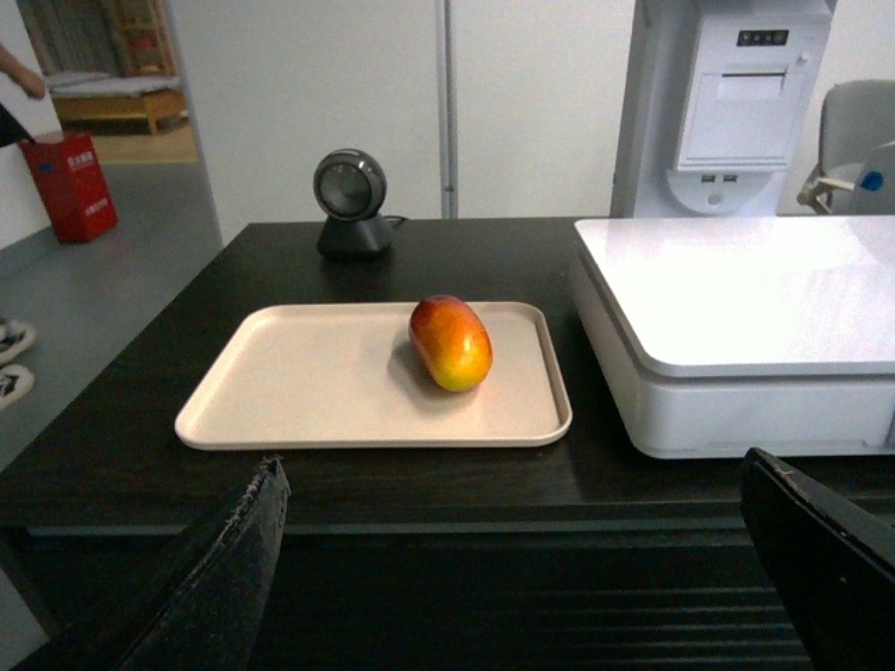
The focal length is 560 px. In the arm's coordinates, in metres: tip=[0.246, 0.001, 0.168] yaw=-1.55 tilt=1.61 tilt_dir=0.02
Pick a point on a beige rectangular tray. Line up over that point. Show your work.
Beige rectangular tray: pixel (323, 385)
Spot straight below the gripper: below the image
Gap right in the image ≈ -0.127 m
Gap up in the image ≈ 0.339 m
Image right, in the arm's axes = (cos(yaw), sin(yaw)) = (cos(-1.55), sin(-1.55)) = (0.021, -1.000)
Image up, in the arm's axes = (-sin(yaw), cos(yaw)) = (1.000, 0.021)
Move = gap right × image right + gap up × image up = -0.127 × (0.021, -1.000) + 0.339 × (1.000, 0.021) = (0.336, 0.134) m
Goal = tip + move = (0.246, 0.001) + (0.336, 0.134) = (0.582, 0.135) m
Length of the move = √(0.336² + 0.134²) = 0.362 m
Already lined up (within 0.02 m)? 0.362 ≥ 0.02, so no
